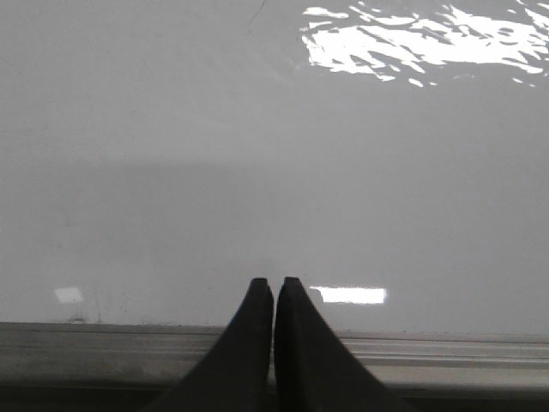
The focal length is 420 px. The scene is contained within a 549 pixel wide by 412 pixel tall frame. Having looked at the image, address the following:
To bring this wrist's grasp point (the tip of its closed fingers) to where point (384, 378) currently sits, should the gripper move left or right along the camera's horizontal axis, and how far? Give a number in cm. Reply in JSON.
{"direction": "right", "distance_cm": 3.7}

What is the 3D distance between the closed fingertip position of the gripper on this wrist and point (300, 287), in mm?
15

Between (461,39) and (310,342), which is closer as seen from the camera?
(310,342)

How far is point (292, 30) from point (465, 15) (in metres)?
0.068

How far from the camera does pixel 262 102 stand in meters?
0.160

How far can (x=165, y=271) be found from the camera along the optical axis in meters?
0.154

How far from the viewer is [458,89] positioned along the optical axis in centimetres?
16.4

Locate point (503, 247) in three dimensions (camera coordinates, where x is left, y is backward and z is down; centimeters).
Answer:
(-8.3, -15.5, 2.1)

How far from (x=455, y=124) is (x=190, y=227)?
4.22 inches

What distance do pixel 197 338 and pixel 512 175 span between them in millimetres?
128

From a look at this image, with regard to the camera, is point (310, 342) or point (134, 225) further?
point (134, 225)

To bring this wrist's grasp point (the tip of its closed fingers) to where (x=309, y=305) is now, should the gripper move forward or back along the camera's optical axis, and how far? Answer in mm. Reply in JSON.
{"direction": "back", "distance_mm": 20}

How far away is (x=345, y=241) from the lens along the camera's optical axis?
0.153 meters

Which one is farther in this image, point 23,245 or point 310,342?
point 23,245

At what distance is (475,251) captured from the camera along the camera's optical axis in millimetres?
155

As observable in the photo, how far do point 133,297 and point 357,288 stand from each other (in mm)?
81

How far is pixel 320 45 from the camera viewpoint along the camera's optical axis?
0.166m

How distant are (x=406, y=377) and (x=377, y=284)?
1.22 inches

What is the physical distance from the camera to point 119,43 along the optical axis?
16.3 centimetres

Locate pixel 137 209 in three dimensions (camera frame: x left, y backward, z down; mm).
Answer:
(51, -157, 7)

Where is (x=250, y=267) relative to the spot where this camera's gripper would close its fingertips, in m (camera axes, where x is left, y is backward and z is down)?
(0.008, -0.037, -0.005)

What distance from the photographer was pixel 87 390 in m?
0.139

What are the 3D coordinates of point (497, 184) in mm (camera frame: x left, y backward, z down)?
(-83, -159, -1)

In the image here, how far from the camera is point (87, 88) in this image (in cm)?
16.2
